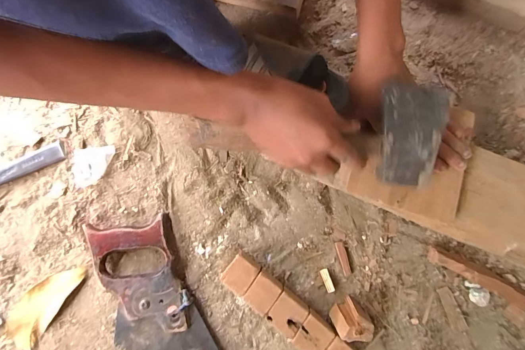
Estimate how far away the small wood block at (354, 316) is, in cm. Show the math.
Opposite edges: (339, 301), (368, 342)
True span ≈ 6.0 cm
Apparent span = √((368 - 339)² + (342 - 301)²) = 50 px
Focal length ≈ 310 px
Depth = focal length · true span / apparent span = 310 · 6.0 / 50 = 37.2 cm
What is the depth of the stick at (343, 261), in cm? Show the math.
Opposite edges: (338, 241), (349, 276)
True span ≈ 5.0 cm
Apparent span = √((349 - 338)² + (276 - 241)²) = 37 px
Depth = focal length · true span / apparent span = 310 · 5.0 / 37 = 41.9 cm
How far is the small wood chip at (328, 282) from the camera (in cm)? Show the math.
Opposite edges: (322, 268), (332, 293)
True span ≈ 3.4 cm
Apparent span = √((332 - 322)² + (293 - 268)²) = 27 px
Depth = focal length · true span / apparent span = 310 · 3.4 / 27 = 39.0 cm
